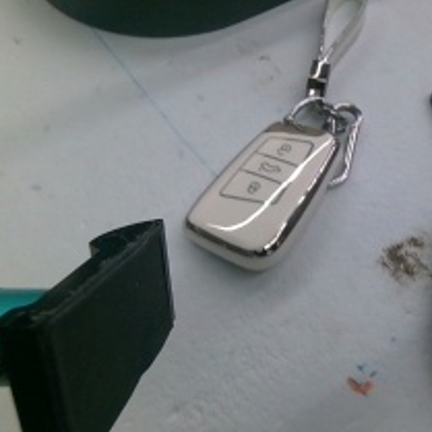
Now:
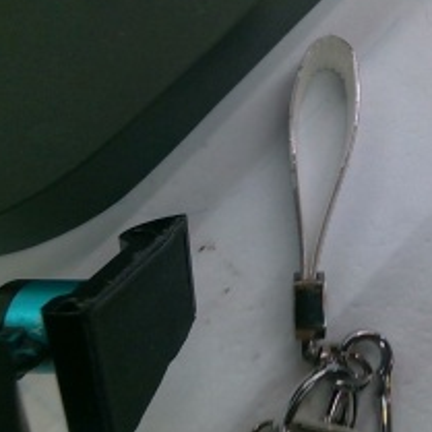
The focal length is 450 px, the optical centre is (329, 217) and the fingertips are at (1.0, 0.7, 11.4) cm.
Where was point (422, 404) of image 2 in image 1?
[376, 156]
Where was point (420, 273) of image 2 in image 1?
[388, 95]
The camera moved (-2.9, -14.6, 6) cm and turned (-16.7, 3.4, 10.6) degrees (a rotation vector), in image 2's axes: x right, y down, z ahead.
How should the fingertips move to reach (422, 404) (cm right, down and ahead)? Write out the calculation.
Same point in image 1: (376, 156)
Lens distortion: small
Corrected for the turn = (376, 156) rotated by (16.7, -3.4, -10.6) degrees = (326, 8)
Disparity in y = 8 − 404 = -396 px
Pixels from centre = 8 − 217 = -209 px
Depth = (focal length × move down − pixels from centre × move ahead) / disparity = (450 × (-14.6) − (-209) × 6) / (-396) = (-6570 − (-1254)) / (-396) = -5316 / (-396) = 13.4 cm
Right of the camera = (x − centre x) × depth / focal length = (422 − 329) × 13.4 / 450 = 2.8 cm
Down from the camera = (y − centre y) × depth / focal length = (404 − 217) × 13.4 / 450 = 5.6 cm
From the fingertips = (right, down, depth) − fingertips = (2.8, 5.6, 13.4) − (1.0, 0.7, 11.4) = (1.8, 4.9, 2.0) cm
Between the fingers? no
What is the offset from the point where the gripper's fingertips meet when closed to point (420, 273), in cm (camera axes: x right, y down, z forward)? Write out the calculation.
Same point in image 1: (388, 95)
Lens distortion: small
Corrected for the turn = (388, 95) rotated by (16.7, -3.4, -10.6) degrees = (327, -69)
Disparity in y = -69 − 273 = -342 px
Pixels from centre = -69 − 217 = -286 px
Depth = (focal length × move down − pixels from centre × move ahead) / disparity = (450 × (-14.6) − (-286) × 6) / (-342) = (-6570 − (-1716)) / (-342) = -4854 / (-342) = 14.2 cm
Right of the camera = (x − centre x) × depth / focal length = (420 − 329) × 14.2 / 450 = 2.9 cm
Down from the camera = (y − centre y) × depth / focal length = (273 − 217) × 14.2 / 450 = 1.8 cm
From the fingertips = (right, down, depth) − fingertips = (2.9, 1.8, 14.2) − (1.0, 0.7, 11.4) = (1.9, 1.1, 2.8) cm
Between the fingers? no
